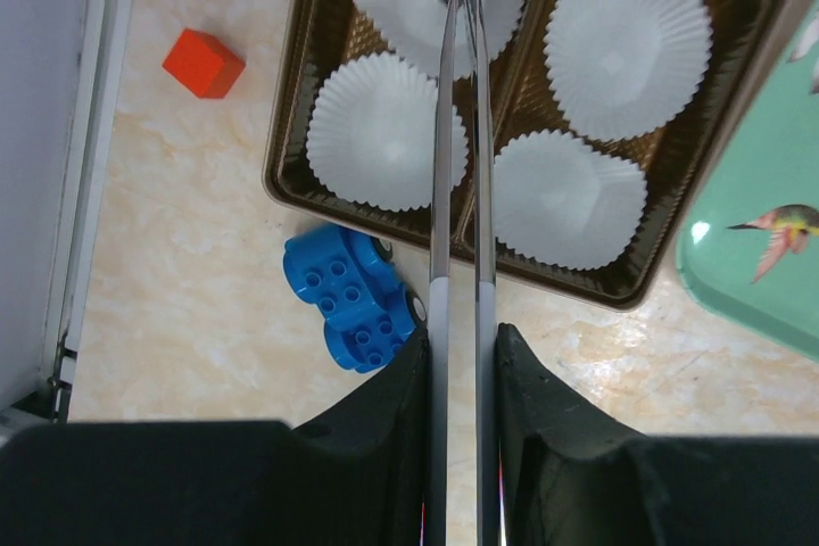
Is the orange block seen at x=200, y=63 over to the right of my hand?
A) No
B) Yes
A)
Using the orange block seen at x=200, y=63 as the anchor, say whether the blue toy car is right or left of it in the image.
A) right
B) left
A)
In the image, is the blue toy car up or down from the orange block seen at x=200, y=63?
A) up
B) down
B)
